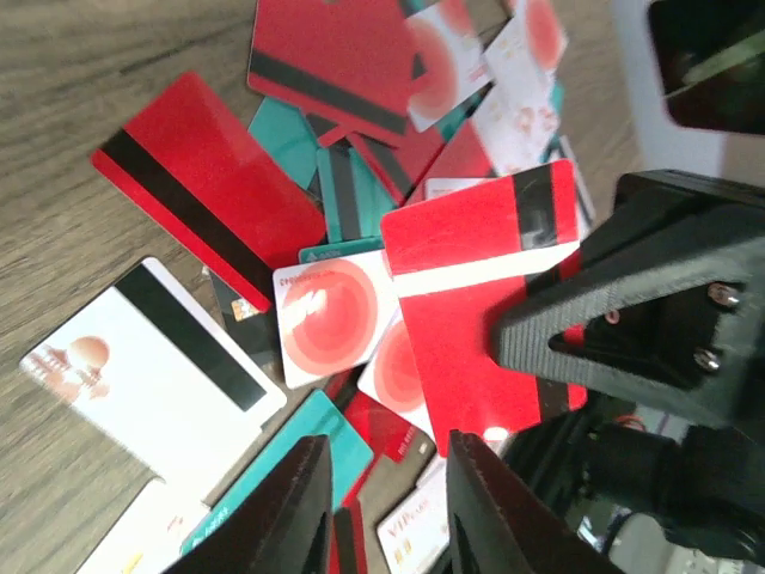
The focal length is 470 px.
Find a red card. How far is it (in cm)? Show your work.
Position in the image: (184, 158)
Edge pixels: (139, 115), (296, 254)
Apparent size = √((296 − 139)² + (254 − 115)²) = 210 px
Actual size ≈ 8.0 cm
Depth = focal length × actual size / apparent size = 470 × 8.0 / 210 = 17.9 cm
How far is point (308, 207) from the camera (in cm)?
21.4
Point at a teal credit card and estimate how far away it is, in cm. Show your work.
Position in the image: (356, 200)
Edge pixels: (351, 148), (363, 237)
Apparent size = √((363 − 351)² + (237 − 148)²) = 90 px
Actual size ≈ 4.4 cm
Depth = focal length × actual size / apparent size = 470 × 4.4 / 90 = 23.0 cm
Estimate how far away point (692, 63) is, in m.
0.135
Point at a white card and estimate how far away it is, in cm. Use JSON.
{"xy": [141, 544], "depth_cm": 17.2}
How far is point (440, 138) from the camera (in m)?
0.269
